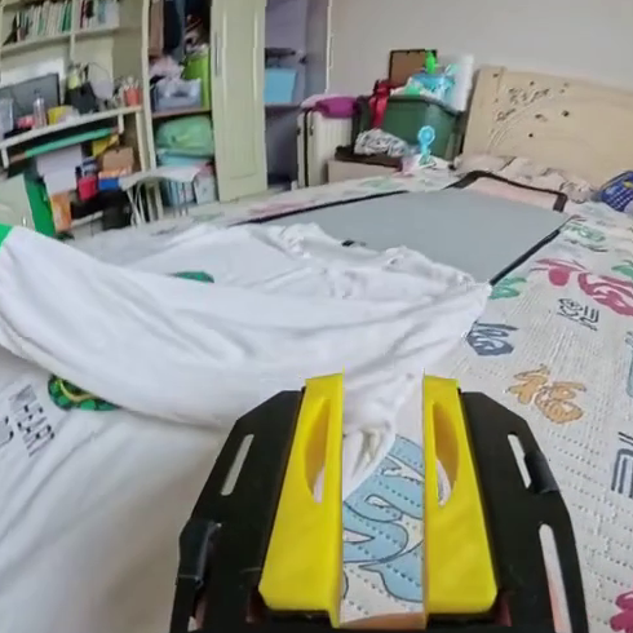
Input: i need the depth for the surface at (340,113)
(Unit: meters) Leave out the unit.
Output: 2.775
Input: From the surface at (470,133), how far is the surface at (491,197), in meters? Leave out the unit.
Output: 1.318
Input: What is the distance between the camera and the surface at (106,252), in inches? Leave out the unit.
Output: 33.9
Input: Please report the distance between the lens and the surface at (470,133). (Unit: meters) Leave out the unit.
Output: 2.381
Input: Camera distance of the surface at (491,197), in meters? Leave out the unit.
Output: 1.424
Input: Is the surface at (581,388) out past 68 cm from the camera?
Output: No
